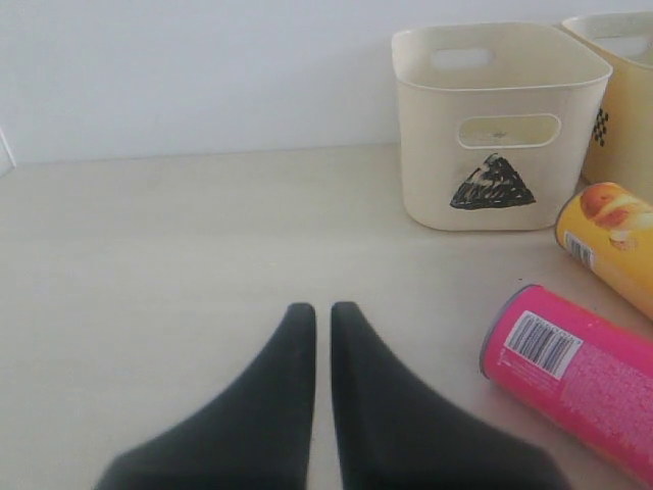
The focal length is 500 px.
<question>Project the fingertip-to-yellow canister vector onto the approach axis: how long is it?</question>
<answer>10.0 inches.</answer>
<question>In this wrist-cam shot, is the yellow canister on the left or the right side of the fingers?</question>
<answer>Right.</answer>
